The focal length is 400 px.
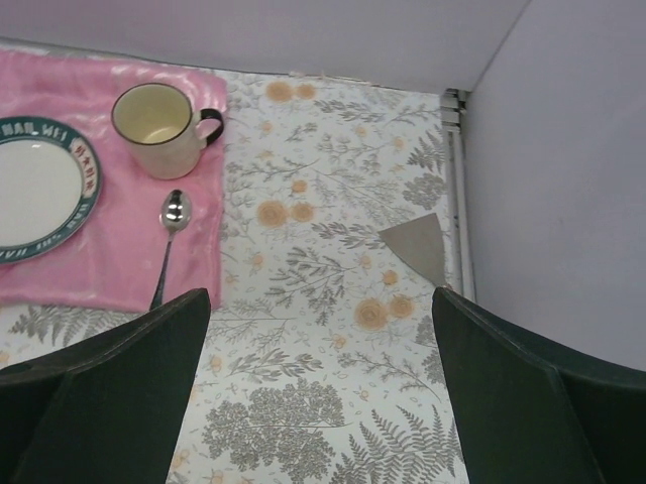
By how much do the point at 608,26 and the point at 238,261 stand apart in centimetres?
45.0

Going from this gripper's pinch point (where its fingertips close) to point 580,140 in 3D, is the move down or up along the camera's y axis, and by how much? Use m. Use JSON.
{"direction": "up", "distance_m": 0.122}

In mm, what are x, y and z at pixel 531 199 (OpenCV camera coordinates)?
(237, -54, 448)

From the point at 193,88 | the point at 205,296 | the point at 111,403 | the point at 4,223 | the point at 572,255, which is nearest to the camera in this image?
the point at 111,403

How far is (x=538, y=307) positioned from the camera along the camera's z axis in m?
0.418

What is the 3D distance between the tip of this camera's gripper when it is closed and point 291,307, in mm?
340

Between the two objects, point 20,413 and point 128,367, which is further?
point 128,367

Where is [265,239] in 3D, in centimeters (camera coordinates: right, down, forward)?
(-7.3, -0.9, 50.9)

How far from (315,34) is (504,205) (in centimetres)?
34.9

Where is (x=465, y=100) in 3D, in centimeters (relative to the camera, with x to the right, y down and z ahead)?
(23.3, -23.9, 64.6)

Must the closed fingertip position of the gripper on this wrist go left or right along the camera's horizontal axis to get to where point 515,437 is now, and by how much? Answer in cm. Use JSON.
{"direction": "right", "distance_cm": 4.2}

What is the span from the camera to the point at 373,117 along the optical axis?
597 millimetres

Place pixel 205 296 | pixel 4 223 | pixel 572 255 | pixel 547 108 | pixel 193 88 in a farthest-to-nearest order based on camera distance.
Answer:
pixel 193 88 → pixel 4 223 → pixel 547 108 → pixel 572 255 → pixel 205 296

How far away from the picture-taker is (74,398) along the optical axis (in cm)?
6.9

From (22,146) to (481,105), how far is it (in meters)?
0.637

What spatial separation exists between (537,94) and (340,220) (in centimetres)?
27.7

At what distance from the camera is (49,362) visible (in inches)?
3.10

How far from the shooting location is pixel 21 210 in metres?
0.474

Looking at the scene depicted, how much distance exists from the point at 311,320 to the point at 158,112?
1.019ft

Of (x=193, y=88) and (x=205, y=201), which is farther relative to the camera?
(x=193, y=88)

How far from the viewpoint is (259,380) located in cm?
44.9

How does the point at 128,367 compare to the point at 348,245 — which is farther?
the point at 348,245

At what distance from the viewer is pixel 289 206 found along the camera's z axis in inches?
20.84

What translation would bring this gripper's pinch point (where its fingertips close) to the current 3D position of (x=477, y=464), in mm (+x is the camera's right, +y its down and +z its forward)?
(43, 39, -44)

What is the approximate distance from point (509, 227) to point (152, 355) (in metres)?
0.474

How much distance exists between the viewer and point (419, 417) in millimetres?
456

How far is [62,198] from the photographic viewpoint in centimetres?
48.5
